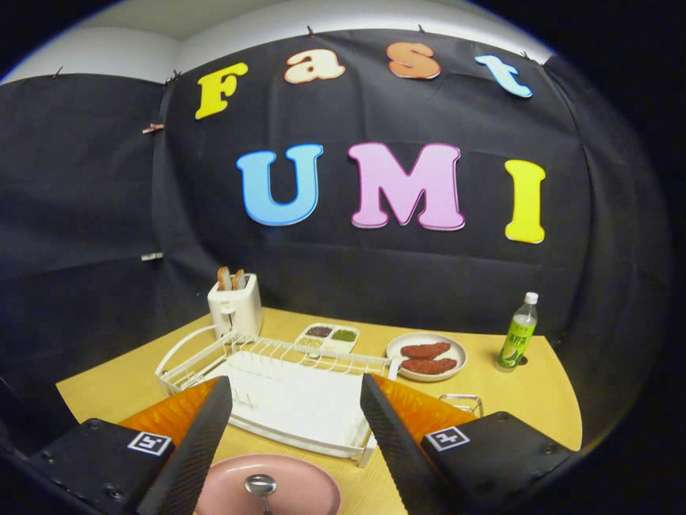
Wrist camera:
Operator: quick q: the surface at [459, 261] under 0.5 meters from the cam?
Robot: no
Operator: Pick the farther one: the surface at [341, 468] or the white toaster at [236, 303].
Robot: white toaster at [236, 303]
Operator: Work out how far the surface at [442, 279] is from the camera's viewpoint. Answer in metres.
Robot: 0.775
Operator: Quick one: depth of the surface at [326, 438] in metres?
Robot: 0.315
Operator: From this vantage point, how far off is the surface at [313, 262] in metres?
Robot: 0.860
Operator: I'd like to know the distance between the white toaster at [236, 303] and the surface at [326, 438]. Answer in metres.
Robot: 0.435
